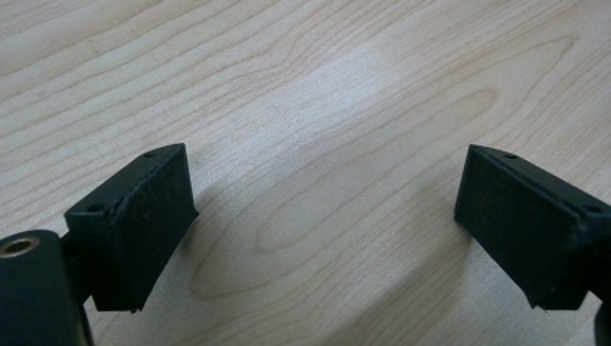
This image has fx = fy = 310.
Question: Distance, the point at column 384, row 182 to the point at column 528, row 185, in cm? Digits only.
Answer: 4.6

Question: How far is the point at column 420, row 325 from me, looking through this camera, in cm? Digits only.
Answer: 8.8

Question: Estimate the true distance between the point at column 420, row 325 and the point at column 411, row 208. [cm] Digits only.
Answer: 3.4

Question: distance from camera to the point at column 134, row 71, in cm? Digits only.
Answer: 12.0

Question: In terms of depth, which comes first from the camera: the point at column 528, row 185 or the point at column 384, row 182?
Answer: point at column 528, row 185

Question: Are the camera and the point at column 424, row 212 separated by more than 20 cm?
Answer: no

